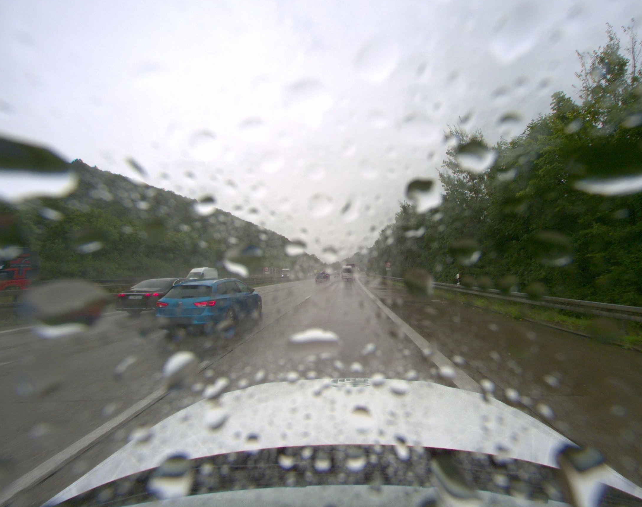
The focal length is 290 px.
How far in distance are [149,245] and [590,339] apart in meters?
65.5

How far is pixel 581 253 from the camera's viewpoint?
43.8ft

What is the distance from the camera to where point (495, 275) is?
20.5 meters

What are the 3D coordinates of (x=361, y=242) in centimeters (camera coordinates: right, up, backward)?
(638, 157, -4437)

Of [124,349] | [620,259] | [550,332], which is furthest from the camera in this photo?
[620,259]

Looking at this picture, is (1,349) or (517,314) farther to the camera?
(517,314)

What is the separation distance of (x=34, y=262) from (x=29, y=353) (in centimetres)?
2321

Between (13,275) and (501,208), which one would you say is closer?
(501,208)

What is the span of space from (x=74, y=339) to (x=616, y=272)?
18859 mm

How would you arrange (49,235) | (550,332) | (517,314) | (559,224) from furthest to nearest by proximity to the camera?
(49,235) → (559,224) → (517,314) → (550,332)

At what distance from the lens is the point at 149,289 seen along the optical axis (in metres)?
6.16

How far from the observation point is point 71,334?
26.3 feet

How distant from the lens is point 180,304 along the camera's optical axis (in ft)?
19.2

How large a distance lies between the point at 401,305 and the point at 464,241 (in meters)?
21.0

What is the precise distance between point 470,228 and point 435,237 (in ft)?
27.0

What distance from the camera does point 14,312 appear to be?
36.7 feet

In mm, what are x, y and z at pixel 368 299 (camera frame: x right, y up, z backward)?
(7465, -7084, -43841)

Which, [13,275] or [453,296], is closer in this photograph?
[453,296]

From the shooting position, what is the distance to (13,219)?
121 feet

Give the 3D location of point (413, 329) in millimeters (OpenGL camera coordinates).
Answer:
(2382, -1917, -7054)

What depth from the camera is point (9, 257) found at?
72.2 ft

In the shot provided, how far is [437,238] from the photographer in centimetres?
2872

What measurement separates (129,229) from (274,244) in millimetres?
27638
